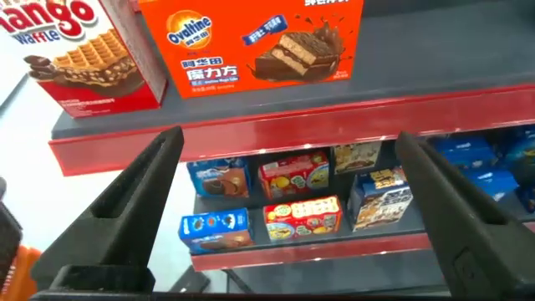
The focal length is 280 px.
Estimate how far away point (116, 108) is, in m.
0.285
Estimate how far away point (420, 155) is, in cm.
10.6
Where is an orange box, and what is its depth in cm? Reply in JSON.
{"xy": [240, 45], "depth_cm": 24.8}
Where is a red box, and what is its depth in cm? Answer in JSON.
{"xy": [305, 217], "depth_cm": 54.9}
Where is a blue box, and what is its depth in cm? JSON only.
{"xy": [214, 231], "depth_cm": 54.8}
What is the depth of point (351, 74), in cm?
28.3
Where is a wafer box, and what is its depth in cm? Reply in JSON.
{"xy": [89, 58], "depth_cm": 24.1}
